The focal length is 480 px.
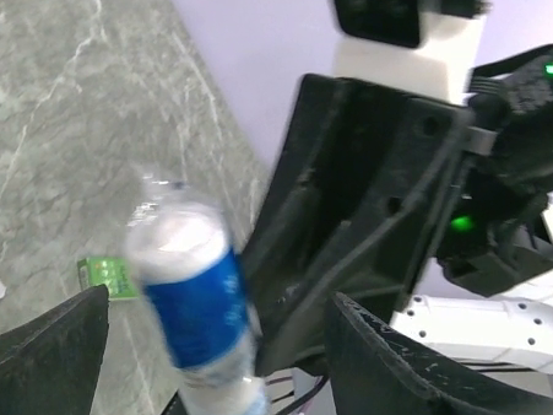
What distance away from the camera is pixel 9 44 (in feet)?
1.298

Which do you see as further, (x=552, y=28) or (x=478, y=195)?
(x=552, y=28)

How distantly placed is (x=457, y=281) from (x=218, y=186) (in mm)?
352

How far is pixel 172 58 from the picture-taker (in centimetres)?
60.9

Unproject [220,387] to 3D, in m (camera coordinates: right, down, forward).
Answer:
(-0.019, 0.059, 0.153)

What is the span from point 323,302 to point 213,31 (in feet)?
1.950

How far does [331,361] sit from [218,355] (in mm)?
35

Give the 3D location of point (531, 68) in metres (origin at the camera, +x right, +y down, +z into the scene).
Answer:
(0.124, -0.067, 0.250)

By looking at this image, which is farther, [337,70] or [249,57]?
[249,57]

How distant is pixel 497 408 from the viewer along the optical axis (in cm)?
6.4

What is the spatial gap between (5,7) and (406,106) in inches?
14.78

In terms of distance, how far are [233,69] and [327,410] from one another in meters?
0.497

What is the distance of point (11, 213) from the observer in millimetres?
343

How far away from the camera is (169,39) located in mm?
619

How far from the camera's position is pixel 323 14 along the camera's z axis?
0.640 m

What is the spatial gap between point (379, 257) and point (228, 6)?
560mm

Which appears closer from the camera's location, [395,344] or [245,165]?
[395,344]

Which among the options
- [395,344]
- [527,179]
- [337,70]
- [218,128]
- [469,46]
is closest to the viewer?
[395,344]

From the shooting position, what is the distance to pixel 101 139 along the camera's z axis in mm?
451

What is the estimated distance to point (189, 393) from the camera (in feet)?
0.517

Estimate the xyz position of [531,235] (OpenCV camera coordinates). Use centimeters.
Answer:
(16.2, 1.8, 31.9)

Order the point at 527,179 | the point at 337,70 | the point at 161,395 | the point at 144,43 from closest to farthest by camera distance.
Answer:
the point at 337,70, the point at 527,179, the point at 161,395, the point at 144,43

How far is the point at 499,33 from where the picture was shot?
1.930ft
